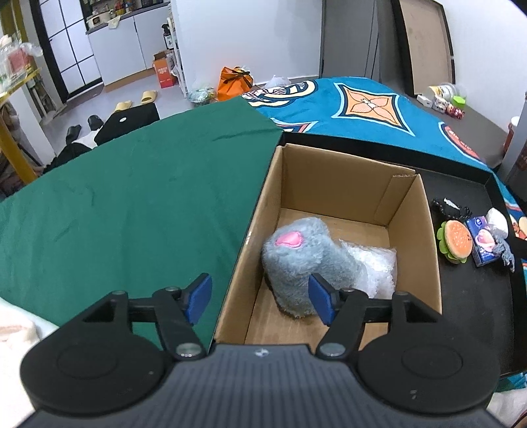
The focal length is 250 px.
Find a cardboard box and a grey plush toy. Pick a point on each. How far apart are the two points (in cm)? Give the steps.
Cardboard box: at (163, 60), depth ~ 154.5 cm
Grey plush toy: at (300, 249), depth ~ 17.7 cm
Difference across the image ~ 151.8 cm
Depth difference = 154.5 - 17.7 = 136.8 cm
Total distance = sqrt(difference across the image**2 + depth difference**2) = sqrt(151.8**2 + 136.8**2) = 204.3 cm
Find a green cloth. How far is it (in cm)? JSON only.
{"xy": [152, 210], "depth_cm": 34.7}
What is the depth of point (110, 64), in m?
1.739
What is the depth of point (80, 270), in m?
0.288
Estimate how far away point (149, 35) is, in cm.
167.8
